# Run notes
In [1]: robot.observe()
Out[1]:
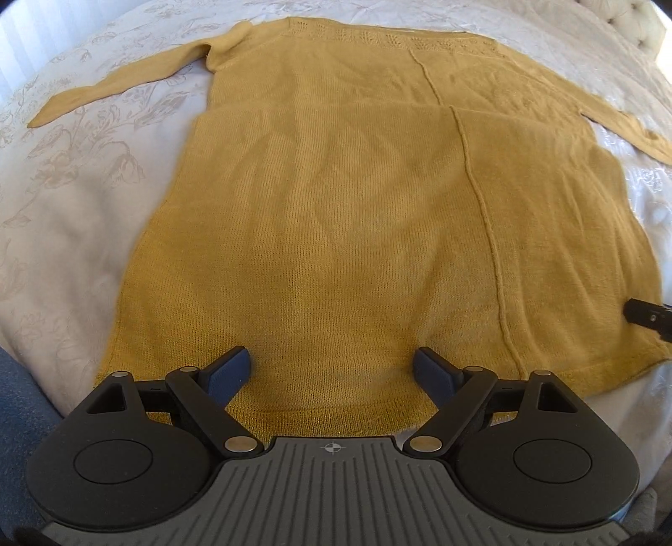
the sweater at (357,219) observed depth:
0.162 metres
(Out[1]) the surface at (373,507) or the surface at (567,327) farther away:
the surface at (567,327)
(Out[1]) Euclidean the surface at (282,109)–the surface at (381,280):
0.148 metres
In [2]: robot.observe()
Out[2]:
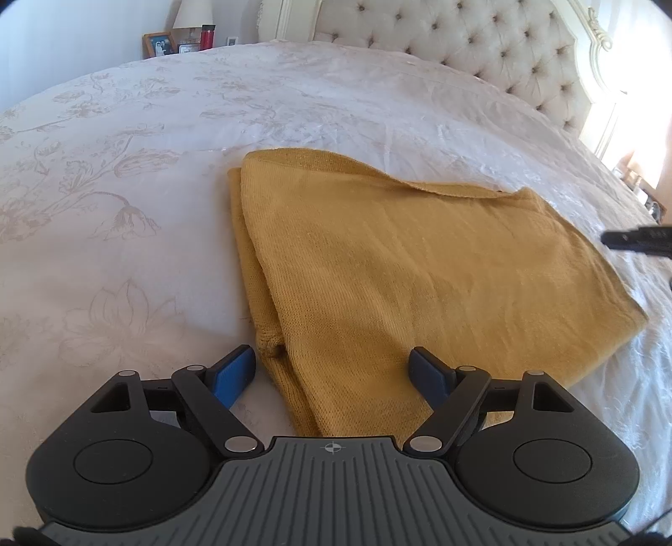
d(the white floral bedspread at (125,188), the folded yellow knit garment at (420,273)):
0.212 metres
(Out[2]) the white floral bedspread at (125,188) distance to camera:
0.186 metres
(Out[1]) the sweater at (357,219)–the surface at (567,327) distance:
0.131 metres
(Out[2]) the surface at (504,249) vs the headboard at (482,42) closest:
the surface at (504,249)
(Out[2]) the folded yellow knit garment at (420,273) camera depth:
0.174 metres
